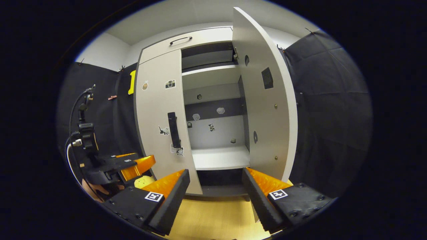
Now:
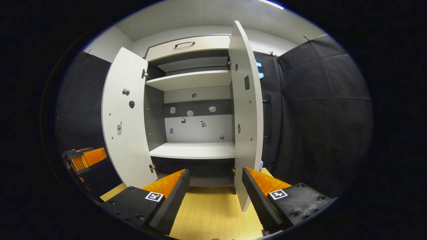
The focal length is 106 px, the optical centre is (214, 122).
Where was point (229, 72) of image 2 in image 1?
[237, 66]
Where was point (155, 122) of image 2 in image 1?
hidden
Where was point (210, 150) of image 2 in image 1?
[222, 156]
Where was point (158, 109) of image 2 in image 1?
hidden
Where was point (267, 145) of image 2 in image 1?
hidden
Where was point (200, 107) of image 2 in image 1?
[207, 110]
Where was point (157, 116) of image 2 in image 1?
hidden
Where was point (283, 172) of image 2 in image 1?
[298, 172]
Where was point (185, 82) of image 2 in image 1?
[187, 82]
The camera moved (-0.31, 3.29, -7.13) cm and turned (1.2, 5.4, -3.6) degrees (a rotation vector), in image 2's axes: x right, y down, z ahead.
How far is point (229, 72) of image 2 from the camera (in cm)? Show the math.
Match in image 1: (237, 66)
Lens distortion: too large to triangulate
Depth ≈ 42.5 cm
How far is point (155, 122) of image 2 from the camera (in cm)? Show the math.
Match in image 1: hidden, so can't triangulate
Depth ≈ 56.3 cm
